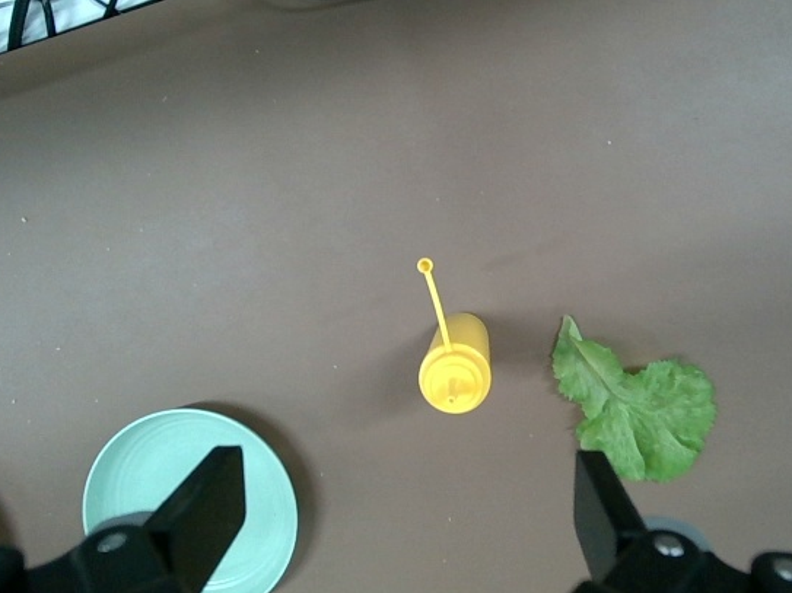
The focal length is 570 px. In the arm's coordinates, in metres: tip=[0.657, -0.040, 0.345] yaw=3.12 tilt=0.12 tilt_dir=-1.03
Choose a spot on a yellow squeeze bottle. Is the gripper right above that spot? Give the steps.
Yellow squeeze bottle: at (455, 364)
Spot straight below the gripper: (454, 342)
Offset right in the picture ≈ 0.001 m
Offset up in the picture ≈ -0.011 m
Picture right, in the arm's axes = (cos(yaw), sin(yaw)) = (cos(3.12), sin(3.12)) = (-1.000, 0.022)
Picture up, in the arm's axes = (-sin(yaw), cos(yaw)) = (-0.022, -1.000)
Move = offset right * picture right + offset up * picture up = 0.001 * (-1.000, 0.022) + (-0.011) * (-0.022, -1.000) = (-0.001, 0.011) m
Goal = tip + move = (0.657, -0.040) + (-0.001, 0.011) = (0.656, -0.029) m
Distance to move = sqrt((-0.001)^2 + 0.011^2) = 0.011 m
Lined up (within 0.02 m)? 0.011 < 0.02, so yes
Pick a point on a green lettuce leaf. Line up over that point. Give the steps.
Green lettuce leaf: at (649, 418)
Spot straight below the gripper: (454, 342)
Offset right in the picture ≈ 0.164 m
Offset up in the picture ≈ -0.089 m
Picture right, in the arm's axes = (cos(yaw), sin(yaw)) = (cos(3.12), sin(3.12)) = (-1.000, 0.022)
Picture up, in the arm's axes = (-sin(yaw), cos(yaw)) = (-0.022, -1.000)
Move = offset right * picture right + offset up * picture up = 0.164 * (-1.000, 0.022) + (-0.089) * (-0.022, -1.000) = (-0.162, 0.093) m
Goal = tip + move = (0.657, -0.040) + (-0.162, 0.093) = (0.495, 0.053) m
Distance to move = sqrt((-0.162)^2 + 0.093^2) = 0.187 m
Lined up to begin with (within 0.02 m)? 0.187 >= 0.02, so no
